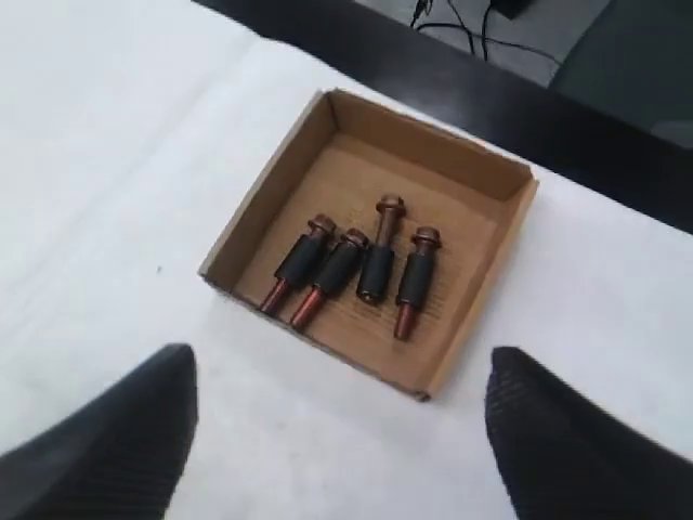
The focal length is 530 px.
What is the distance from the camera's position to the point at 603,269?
34.9 cm

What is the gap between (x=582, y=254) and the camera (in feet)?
1.162

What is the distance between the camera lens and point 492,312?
0.342 metres

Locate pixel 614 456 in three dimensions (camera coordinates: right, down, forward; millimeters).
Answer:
(38, 31, 76)

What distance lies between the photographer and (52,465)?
7.0cm

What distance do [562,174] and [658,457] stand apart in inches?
13.05

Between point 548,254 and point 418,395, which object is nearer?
point 418,395

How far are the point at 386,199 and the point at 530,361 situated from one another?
10.17 inches

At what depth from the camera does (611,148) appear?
387 mm

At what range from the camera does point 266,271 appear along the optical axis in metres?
0.357

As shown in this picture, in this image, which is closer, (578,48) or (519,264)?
(519,264)

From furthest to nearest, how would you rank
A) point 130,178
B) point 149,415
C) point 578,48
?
point 578,48 → point 130,178 → point 149,415

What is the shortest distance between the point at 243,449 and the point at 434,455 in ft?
0.371

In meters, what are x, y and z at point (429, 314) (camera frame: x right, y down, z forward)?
(0.053, 0.050, 0.341)

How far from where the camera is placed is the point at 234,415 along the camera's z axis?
1.066 feet

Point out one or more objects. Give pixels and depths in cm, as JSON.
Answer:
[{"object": "cardboard box", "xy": [255, 217], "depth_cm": 34.7}]

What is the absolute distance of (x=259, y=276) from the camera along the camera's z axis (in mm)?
356

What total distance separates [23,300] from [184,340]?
11.5 centimetres
